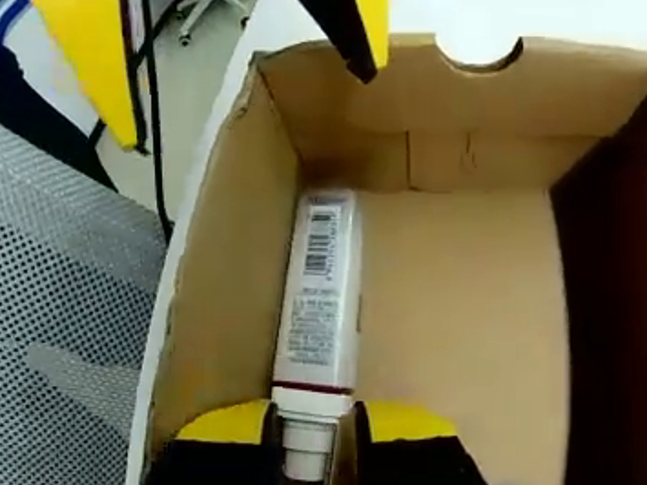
The estimated width of the white tube near 314,376 is 0.028 m.
From the white tube near 314,376 to the cardboard shoe box near 596,272 it is 0.130 m.
The range from the camera to the cardboard shoe box near 596,272 is 0.136 m.
